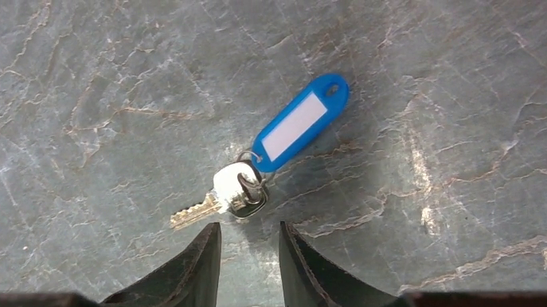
With 0.028 m more along my pointing direction, would I still be short of the small silver key at pixel [237, 195]?
1) Yes
2) No
Answer:
2) No
How far does the hand have to reach forward to get level with the blue plastic tag at pixel [308, 114]?
1) 0.006 m
2) 0.013 m
3) 0.003 m
4) 0.025 m
Answer:
4) 0.025 m
Would you say the blue plastic tag at pixel [308, 114] is left or right of the gripper?
1) right
2) left
Answer:
1) right
